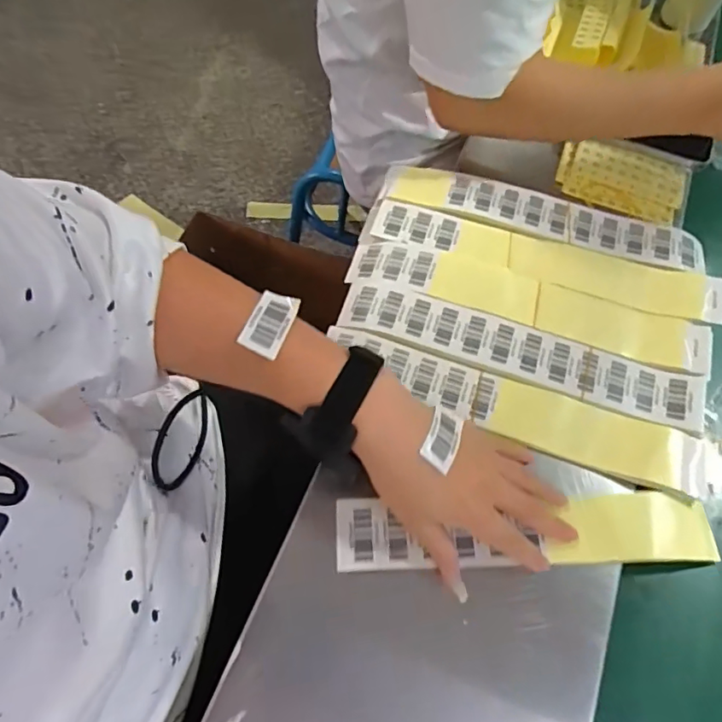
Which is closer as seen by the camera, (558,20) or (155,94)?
(558,20)

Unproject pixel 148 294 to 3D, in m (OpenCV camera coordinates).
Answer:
(-0.127, -0.040, 0.322)

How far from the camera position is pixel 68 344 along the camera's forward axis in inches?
11.97

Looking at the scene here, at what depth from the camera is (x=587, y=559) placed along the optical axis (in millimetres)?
392

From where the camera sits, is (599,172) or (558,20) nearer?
(599,172)

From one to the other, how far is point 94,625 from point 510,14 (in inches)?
20.87

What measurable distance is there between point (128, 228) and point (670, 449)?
1.409ft

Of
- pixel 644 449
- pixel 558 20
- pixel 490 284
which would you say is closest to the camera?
pixel 644 449

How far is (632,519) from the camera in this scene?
0.401 m

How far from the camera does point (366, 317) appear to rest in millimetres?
467

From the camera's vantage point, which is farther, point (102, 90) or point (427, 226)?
point (102, 90)

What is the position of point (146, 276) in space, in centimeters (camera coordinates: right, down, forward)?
(-12.8, -5.0, 32.1)

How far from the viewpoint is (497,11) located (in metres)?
0.429

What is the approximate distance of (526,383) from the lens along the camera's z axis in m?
0.443

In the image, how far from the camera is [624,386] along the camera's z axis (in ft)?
1.456

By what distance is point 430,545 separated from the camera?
0.374m

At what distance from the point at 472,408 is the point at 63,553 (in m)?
0.300

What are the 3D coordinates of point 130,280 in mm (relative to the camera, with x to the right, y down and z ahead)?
(-136, -48, 318)

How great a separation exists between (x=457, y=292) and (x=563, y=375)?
0.117m

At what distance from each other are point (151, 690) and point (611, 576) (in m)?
0.333

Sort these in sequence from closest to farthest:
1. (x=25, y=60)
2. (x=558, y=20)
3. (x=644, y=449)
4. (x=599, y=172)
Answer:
(x=644, y=449) → (x=599, y=172) → (x=558, y=20) → (x=25, y=60)

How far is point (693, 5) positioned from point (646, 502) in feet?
2.053

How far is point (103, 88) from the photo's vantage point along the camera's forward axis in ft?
5.419
